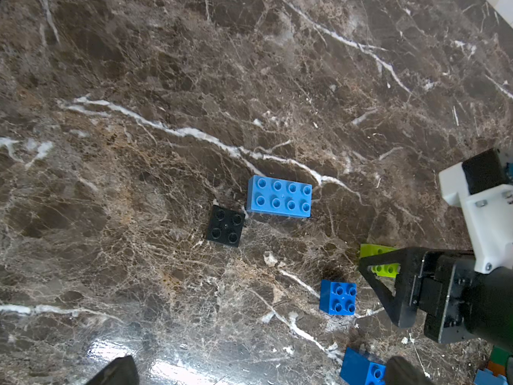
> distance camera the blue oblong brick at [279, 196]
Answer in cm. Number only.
25.3
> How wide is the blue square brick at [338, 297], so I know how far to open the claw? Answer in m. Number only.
0.038
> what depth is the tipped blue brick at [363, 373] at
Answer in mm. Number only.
257
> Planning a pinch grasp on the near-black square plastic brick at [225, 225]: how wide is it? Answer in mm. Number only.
31
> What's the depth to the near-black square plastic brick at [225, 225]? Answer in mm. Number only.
235
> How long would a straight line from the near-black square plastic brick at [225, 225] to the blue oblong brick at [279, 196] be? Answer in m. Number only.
0.061
